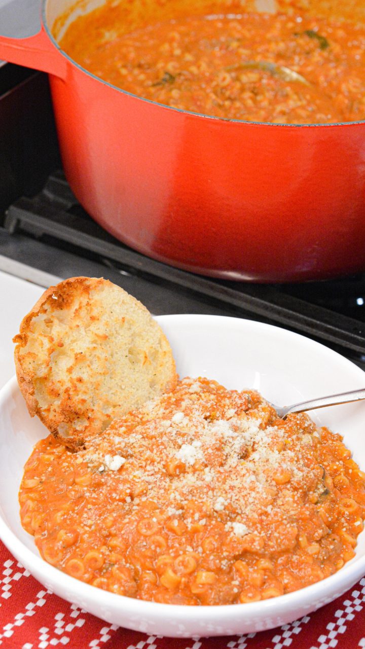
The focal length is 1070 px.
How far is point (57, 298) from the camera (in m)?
0.578
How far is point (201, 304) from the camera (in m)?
0.671
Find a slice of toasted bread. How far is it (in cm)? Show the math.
Pixel: (89, 357)
Edges: (42, 421), (134, 298)
Span in pixels = sqrt((134 - 42)^2 + (421 - 298)^2) = 154 px
Physical span ≈ 8.3 cm
Distance from the camera = focal length * physical span / span in pixels = 1070 * 8.3 / 154 = 57.7 cm
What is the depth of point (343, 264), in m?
0.642
